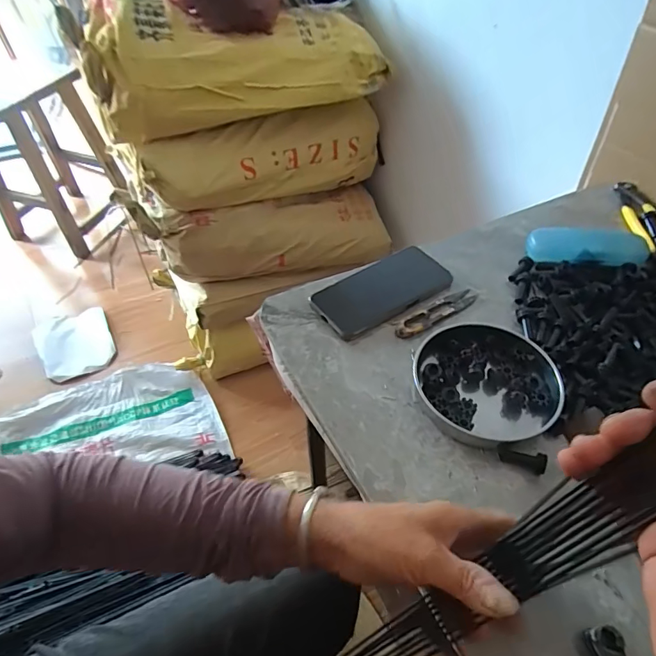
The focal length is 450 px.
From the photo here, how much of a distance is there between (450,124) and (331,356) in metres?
1.630

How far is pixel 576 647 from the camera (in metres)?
0.293

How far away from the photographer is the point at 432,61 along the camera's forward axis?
1.517 m

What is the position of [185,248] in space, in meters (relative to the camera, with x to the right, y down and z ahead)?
(-0.362, -0.193, 1.195)

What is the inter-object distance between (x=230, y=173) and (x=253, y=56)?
259 mm

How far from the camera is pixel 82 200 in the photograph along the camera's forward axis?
2.535m

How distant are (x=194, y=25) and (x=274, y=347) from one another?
98.3 centimetres

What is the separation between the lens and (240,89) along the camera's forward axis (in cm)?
108.3

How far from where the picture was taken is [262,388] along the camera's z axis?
1448 mm

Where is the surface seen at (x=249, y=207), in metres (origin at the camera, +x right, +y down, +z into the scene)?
(-0.201, -0.306, 1.231)

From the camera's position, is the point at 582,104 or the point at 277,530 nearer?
the point at 277,530

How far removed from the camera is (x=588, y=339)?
18.82 inches

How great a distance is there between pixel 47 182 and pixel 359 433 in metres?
2.259

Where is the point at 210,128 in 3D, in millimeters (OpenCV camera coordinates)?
(-273, -460, 1133)

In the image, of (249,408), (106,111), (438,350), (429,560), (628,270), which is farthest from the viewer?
(249,408)

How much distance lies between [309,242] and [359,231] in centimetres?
15.1

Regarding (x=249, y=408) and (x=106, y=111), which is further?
(x=249, y=408)

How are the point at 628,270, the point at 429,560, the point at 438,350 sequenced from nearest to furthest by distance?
the point at 429,560
the point at 438,350
the point at 628,270

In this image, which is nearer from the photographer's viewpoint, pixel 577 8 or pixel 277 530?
pixel 277 530

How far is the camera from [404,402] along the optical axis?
1.441 ft

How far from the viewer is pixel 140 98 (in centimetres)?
103.8

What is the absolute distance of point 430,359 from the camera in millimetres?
466

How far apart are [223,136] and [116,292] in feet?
3.410
